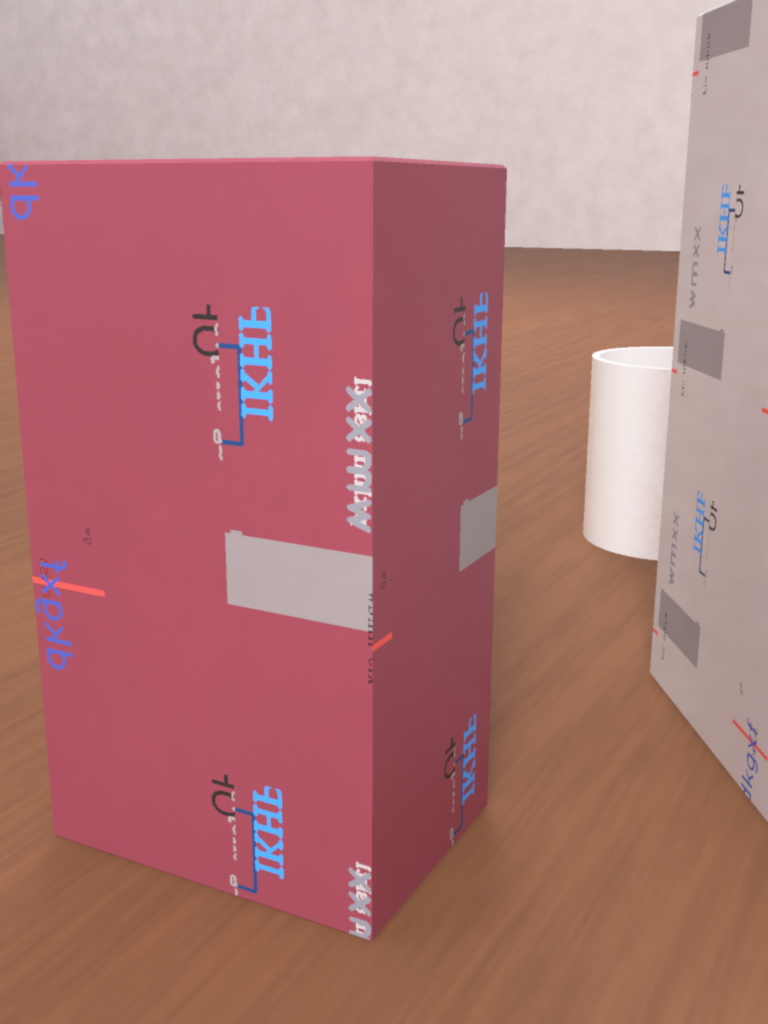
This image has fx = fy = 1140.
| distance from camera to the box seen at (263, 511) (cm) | 23.6 |
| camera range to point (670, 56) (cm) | 325.3 |
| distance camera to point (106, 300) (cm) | 24.2 |
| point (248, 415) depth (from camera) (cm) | 23.2 |
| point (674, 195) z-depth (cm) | 333.8 |
